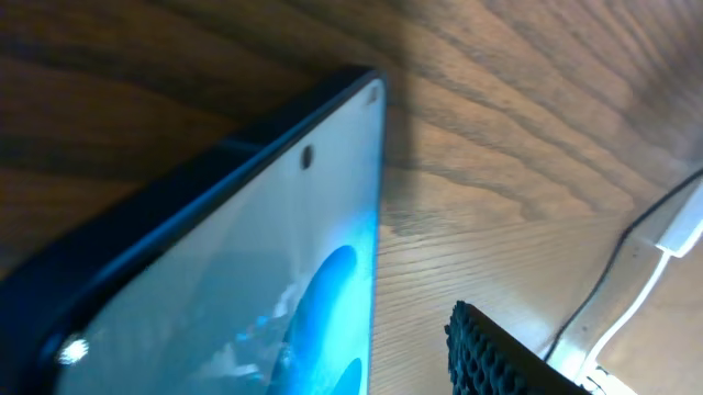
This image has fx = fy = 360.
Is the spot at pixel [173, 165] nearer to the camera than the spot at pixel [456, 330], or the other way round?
The spot at pixel [173, 165]

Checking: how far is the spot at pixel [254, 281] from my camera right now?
Approx. 7 centimetres

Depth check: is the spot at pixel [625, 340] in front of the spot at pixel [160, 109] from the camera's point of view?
No

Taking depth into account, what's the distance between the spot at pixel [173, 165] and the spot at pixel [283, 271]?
Approx. 3 centimetres

